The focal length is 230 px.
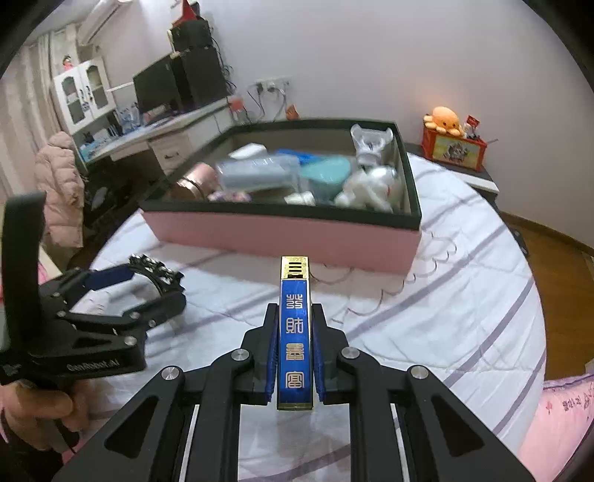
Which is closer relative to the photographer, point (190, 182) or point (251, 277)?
point (251, 277)

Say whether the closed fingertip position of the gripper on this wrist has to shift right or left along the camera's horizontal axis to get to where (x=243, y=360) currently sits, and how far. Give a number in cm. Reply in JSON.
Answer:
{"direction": "left", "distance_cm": 1.8}

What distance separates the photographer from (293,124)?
32.3 cm

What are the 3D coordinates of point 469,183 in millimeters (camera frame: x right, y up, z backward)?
(792, 318, -768)

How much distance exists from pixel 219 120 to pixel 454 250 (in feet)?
4.312

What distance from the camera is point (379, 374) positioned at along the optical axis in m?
0.063

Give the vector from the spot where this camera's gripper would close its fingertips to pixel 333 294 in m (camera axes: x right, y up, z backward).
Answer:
(0.030, 0.006, -0.042)

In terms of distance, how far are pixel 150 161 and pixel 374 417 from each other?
252.0 centimetres

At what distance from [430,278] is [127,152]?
1617 mm

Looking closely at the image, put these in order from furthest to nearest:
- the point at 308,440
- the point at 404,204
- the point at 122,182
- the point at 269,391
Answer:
the point at 122,182 → the point at 404,204 → the point at 308,440 → the point at 269,391

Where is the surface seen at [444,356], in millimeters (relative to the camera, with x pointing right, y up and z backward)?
(103, -69, -119)

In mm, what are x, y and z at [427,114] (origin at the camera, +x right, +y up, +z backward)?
(727, 758, -911)

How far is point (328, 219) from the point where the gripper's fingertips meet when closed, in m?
0.068

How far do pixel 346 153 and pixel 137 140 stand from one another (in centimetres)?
129.6

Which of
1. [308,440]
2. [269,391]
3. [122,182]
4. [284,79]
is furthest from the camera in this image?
[122,182]

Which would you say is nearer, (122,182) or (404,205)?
(404,205)

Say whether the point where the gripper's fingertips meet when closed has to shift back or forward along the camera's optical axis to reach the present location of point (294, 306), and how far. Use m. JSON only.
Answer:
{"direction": "back", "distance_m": 0.022}

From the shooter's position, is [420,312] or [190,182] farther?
[190,182]

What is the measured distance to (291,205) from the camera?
0.156 m

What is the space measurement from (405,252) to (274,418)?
140 mm

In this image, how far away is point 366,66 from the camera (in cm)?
84.0

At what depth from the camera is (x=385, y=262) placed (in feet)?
0.535

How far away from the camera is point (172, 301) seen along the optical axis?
0.480 ft

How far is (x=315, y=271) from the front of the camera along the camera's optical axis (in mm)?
188

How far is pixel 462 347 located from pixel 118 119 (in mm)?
2676

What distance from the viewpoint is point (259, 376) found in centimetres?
6.9

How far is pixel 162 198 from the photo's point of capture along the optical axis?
24.6cm
